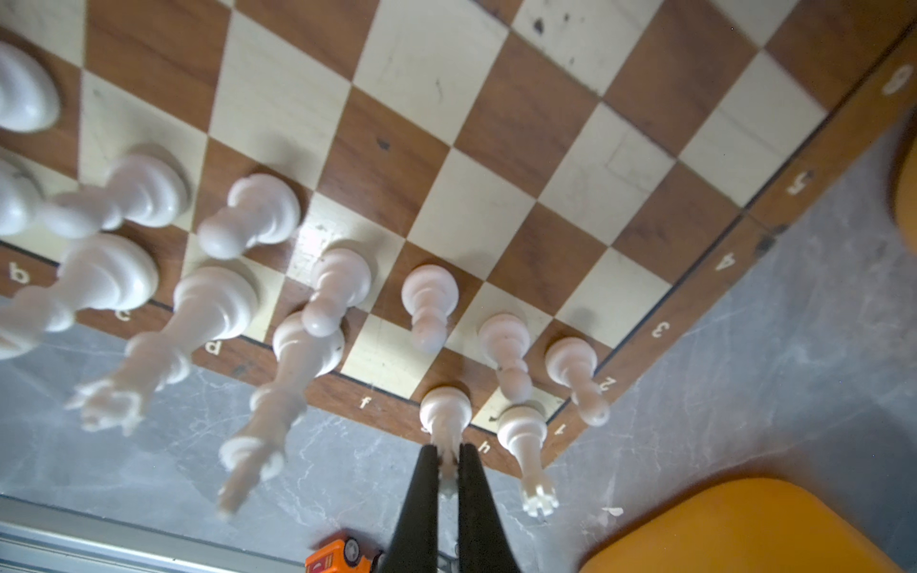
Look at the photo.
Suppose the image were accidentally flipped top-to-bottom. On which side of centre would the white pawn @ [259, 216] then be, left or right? Left
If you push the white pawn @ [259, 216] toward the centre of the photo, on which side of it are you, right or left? Left
